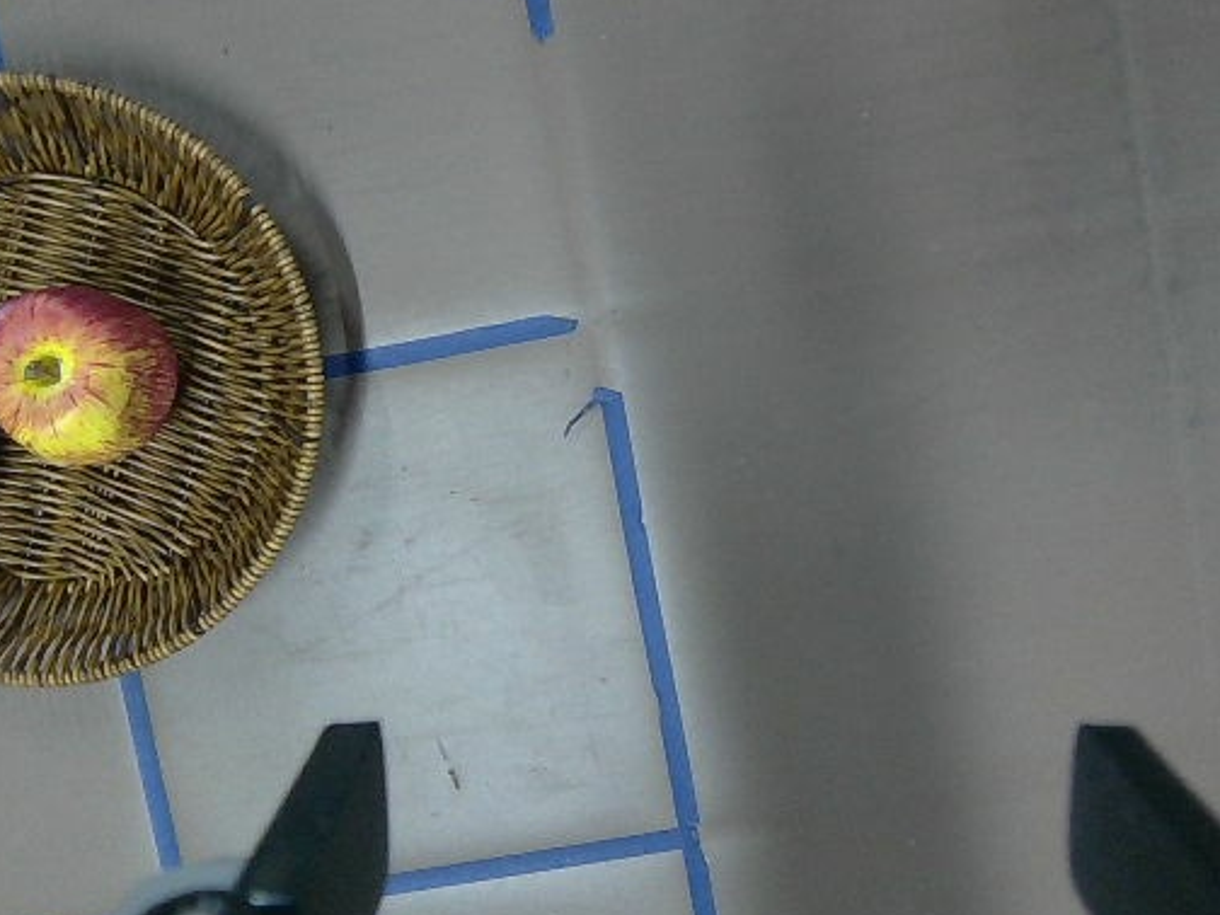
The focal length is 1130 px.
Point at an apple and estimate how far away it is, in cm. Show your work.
Position in the image: (76, 373)
Edges: (34, 450), (111, 297)
Span in pixels = √((111 − 34)² + (450 − 297)²) = 171 px
True span ≈ 6.7 cm
Depth = focal length × true span ÷ span in pixels = 1130 × 6.7 ÷ 171 = 44.3 cm
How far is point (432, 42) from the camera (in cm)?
47.2
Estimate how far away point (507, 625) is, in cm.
50.2
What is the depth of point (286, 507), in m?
0.470
